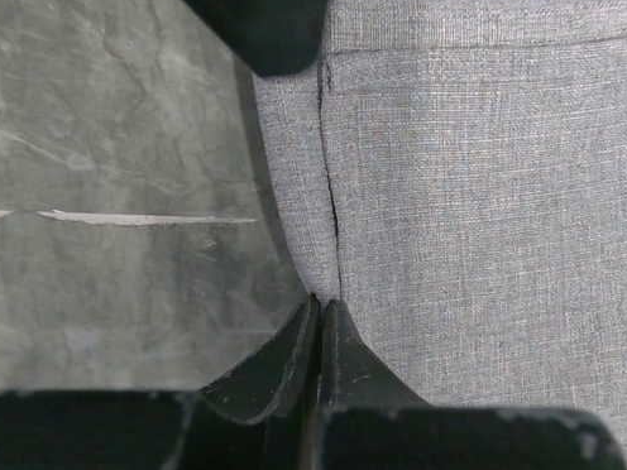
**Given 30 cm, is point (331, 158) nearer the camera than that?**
yes

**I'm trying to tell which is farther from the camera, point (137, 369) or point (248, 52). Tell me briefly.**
Of the two, point (137, 369) and point (248, 52), the farther is point (137, 369).

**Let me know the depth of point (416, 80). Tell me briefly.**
From the lens, point (416, 80) is about 15.4 cm away.

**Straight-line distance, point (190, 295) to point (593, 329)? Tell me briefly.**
The direct distance between point (190, 295) and point (593, 329) works out to 13.9 cm.

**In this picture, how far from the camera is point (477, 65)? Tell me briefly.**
Point (477, 65) lies at roughly 15.5 cm from the camera.

